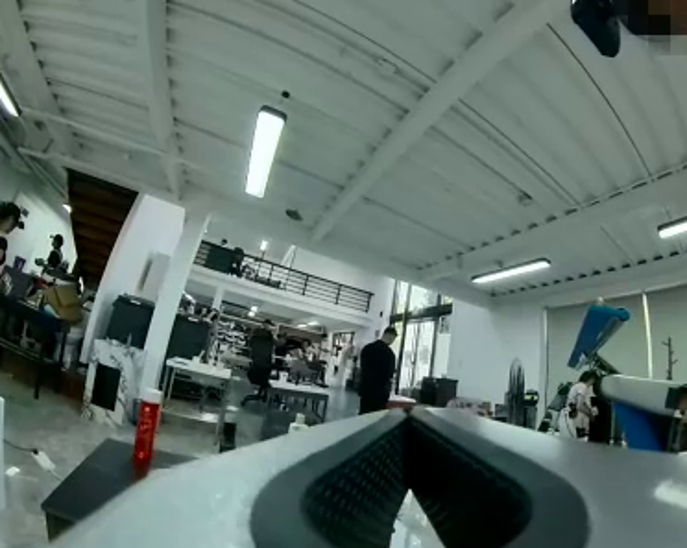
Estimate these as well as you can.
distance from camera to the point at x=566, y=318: 3.67 m.
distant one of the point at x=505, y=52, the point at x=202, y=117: The point at x=202, y=117.
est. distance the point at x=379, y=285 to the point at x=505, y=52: 5.06 m.
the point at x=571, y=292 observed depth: 3.53 m.
